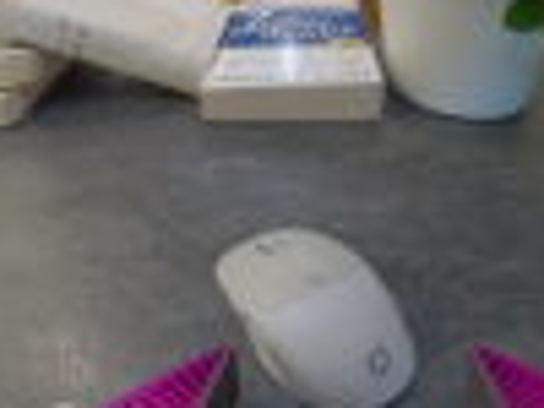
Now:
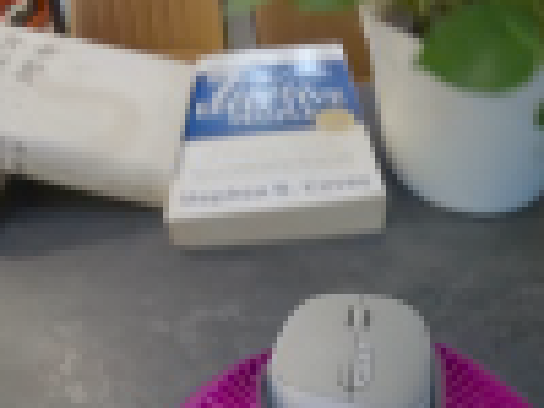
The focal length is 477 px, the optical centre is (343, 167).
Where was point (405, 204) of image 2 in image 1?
[401, 107]
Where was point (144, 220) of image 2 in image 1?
[176, 104]
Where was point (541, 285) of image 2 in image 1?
[513, 168]
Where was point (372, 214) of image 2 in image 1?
[371, 104]
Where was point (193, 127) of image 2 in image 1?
[227, 40]
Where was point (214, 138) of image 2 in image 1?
[245, 47]
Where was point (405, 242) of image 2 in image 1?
[397, 129]
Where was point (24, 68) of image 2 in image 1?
out of view
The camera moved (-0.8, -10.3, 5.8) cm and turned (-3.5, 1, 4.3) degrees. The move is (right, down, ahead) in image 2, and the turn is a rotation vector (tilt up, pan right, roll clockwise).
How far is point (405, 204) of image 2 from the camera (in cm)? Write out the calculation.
Match in image 1: (401, 107)
Lens distortion: small
With the camera's turn undone = (401, 107) rotated by (3.5, -1, -4.3) degrees = (387, 73)
Disparity in y = 73 - 204 = -131 px
Pixels from centre = 73 - 167 = -94 px
Depth = (focal length × move down - pixels from centre × move ahead) / disparity = (477 × (-10.3) - (-94) × 5.8) / (-131) = (-4913.1 - (-545.2)) / (-131) = -4367.9 / (-131) = 33.3 cm
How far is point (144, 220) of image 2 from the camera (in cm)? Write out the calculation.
Match in image 1: (176, 104)
Lens distortion: too large to triangulate
Depth by eye ≈ 31.9 cm
